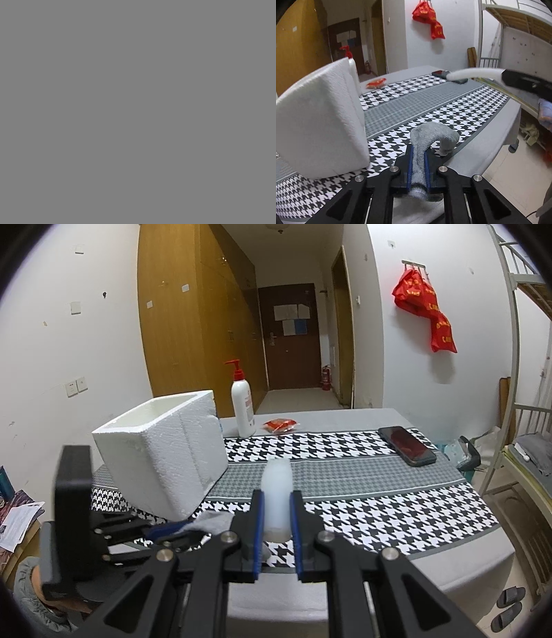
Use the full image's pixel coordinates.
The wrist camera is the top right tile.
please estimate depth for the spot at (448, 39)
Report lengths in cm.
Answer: It's 151 centimeters away.
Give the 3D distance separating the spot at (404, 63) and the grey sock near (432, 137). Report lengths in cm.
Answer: My estimate is 154 centimeters.
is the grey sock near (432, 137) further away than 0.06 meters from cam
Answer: yes
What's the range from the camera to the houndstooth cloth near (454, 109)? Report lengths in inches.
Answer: Maybe 11 inches.
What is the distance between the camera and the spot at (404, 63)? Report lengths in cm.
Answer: Depth: 148 centimeters.
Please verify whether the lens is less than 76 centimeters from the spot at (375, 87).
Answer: yes
